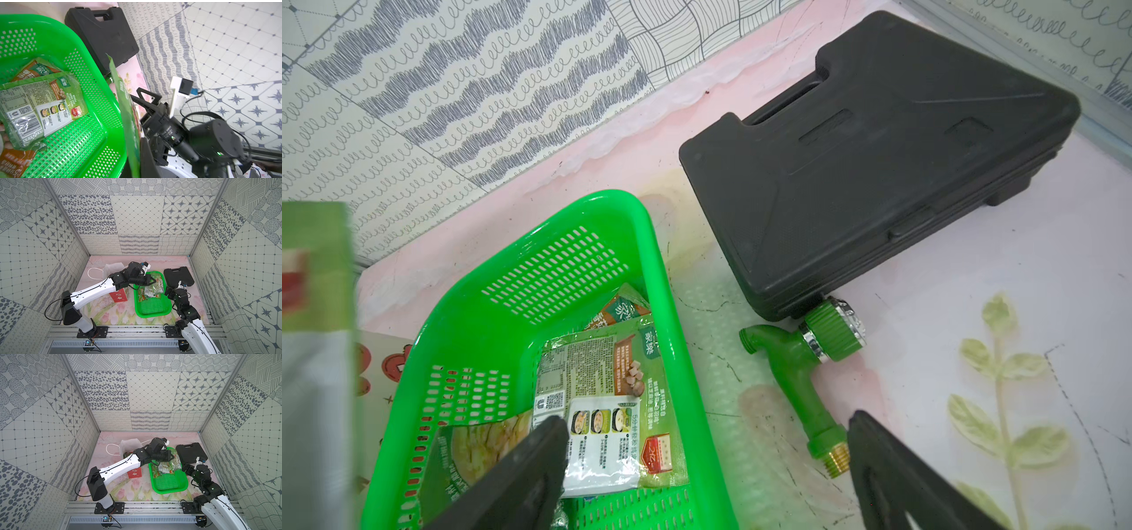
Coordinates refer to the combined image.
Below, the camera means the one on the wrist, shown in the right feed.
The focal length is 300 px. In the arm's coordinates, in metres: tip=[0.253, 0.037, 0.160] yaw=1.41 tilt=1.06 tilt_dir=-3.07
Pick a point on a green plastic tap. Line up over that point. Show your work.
Green plastic tap: at (802, 366)
Going straight down, the gripper lands at: (785, 443)
Offset right in the image ≈ 0.021 m
Offset up in the image ≈ 0.044 m
Image right, in the arm's axes = (cos(yaw), sin(yaw)) = (cos(1.41), sin(1.41)) = (0.160, 0.987)
Image up, in the arm's axes = (-sin(yaw), cos(yaw)) = (-0.987, 0.160)
Move = offset right * image right + offset up * image up = 0.021 * (0.160, 0.987) + 0.044 * (-0.987, 0.160) = (-0.040, 0.028) m
Goal = tip + move = (0.253, 0.037) + (-0.040, 0.028) = (0.213, 0.065) m
Distance to move = sqrt((-0.040)^2 + 0.028^2) = 0.049 m
Lined up already (within 0.02 m)? 0.049 >= 0.02, so no
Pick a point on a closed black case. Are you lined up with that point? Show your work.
Closed black case: at (880, 160)
Going straight down, the gripper lands at: (785, 443)
Offset right in the image ≈ 0.099 m
Offset up in the image ≈ 0.158 m
Image right, in the arm's axes = (cos(yaw), sin(yaw)) = (cos(1.41), sin(1.41)) = (0.160, 0.987)
Image up, in the arm's axes = (-sin(yaw), cos(yaw)) = (-0.987, 0.160)
Move = offset right * image right + offset up * image up = 0.099 * (0.160, 0.987) + 0.158 * (-0.987, 0.160) = (-0.140, 0.123) m
Goal = tip + move = (0.253, 0.037) + (-0.140, 0.123) = (0.113, 0.160) m
Distance to move = sqrt((-0.140)^2 + 0.123^2) = 0.186 m
Lined up (within 0.02 m)? 0.186 >= 0.02, so no
